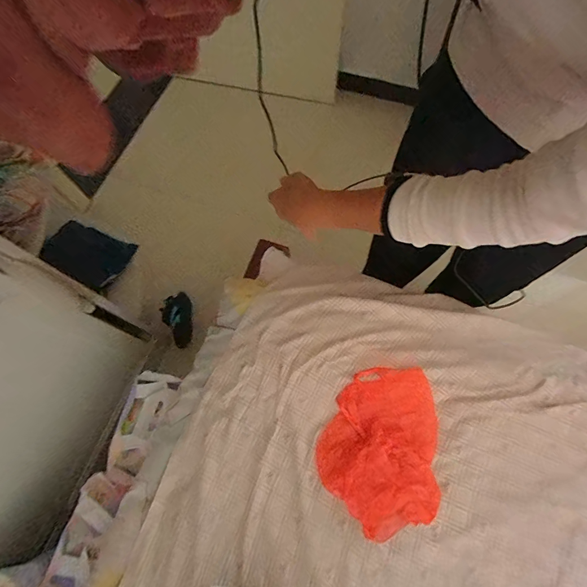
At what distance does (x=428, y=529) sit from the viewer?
56.0 centimetres

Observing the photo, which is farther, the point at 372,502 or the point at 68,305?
the point at 68,305

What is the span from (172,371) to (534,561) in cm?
102.9

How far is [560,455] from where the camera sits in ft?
2.01

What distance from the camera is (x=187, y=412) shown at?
0.63 meters

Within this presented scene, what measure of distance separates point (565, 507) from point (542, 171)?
62.6 centimetres

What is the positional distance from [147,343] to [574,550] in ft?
3.69

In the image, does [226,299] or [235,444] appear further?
[226,299]

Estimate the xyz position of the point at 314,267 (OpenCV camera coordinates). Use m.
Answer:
(0.045, -0.056, 0.729)

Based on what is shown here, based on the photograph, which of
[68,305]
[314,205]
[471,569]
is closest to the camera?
[314,205]

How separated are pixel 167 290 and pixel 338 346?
85.3 centimetres

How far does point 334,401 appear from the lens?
24.43 inches

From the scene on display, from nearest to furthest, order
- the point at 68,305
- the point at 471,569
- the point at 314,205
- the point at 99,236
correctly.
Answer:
the point at 314,205
the point at 471,569
the point at 68,305
the point at 99,236

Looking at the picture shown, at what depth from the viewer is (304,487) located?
1.917 ft

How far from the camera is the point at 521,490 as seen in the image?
0.59m

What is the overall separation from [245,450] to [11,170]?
724 millimetres

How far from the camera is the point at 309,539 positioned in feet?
1.84

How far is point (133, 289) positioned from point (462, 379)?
3.552ft

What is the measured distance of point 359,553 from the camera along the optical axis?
550 millimetres

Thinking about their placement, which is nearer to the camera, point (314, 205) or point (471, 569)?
point (314, 205)

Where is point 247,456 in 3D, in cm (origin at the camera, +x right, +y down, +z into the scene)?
(-8.0, 28.4, 59.9)

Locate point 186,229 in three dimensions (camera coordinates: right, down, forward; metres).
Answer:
(-0.434, -0.260, 1.396)

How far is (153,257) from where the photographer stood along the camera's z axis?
1.31m
